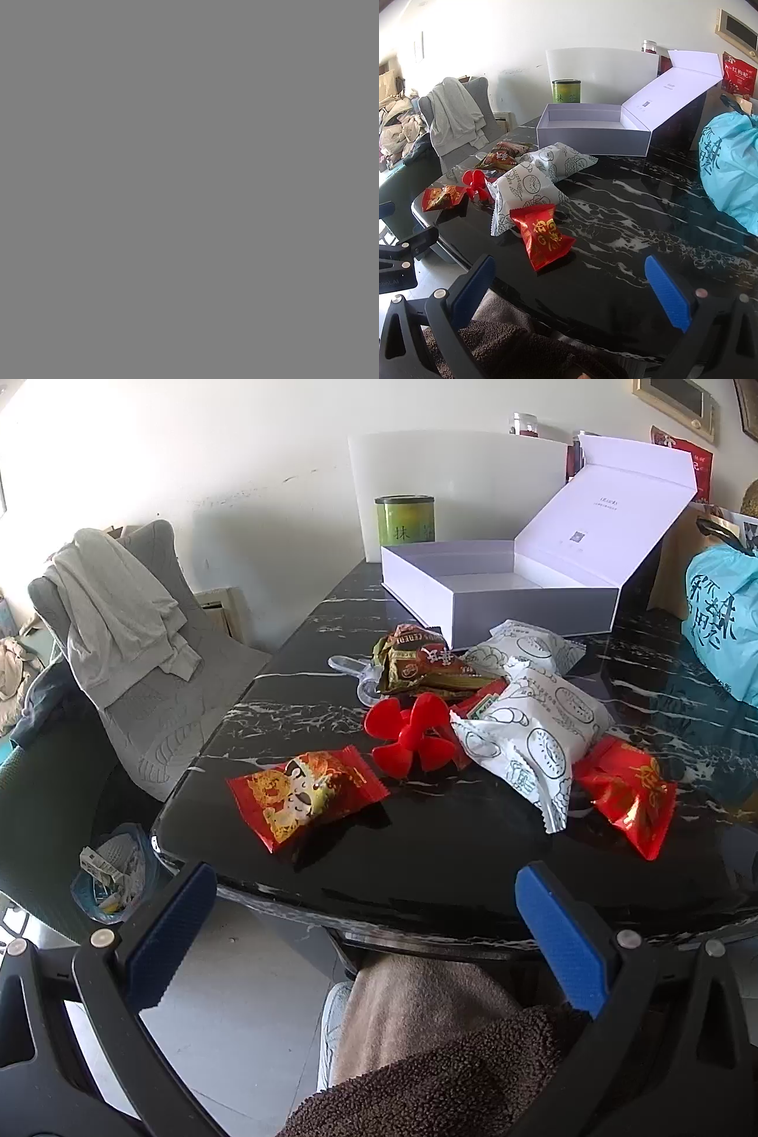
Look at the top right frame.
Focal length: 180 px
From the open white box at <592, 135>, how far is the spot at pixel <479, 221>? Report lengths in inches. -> ~9.4 inches
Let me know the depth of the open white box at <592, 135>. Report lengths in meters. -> The open white box at <592, 135> sits about 0.319 meters away.
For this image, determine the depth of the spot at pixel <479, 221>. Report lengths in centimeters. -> The spot at pixel <479, 221> sits about 22.0 centimeters away.
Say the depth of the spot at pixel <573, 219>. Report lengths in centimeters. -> That's 22.0 centimeters.
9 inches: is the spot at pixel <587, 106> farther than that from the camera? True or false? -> True.
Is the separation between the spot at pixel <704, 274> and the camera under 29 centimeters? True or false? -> True.
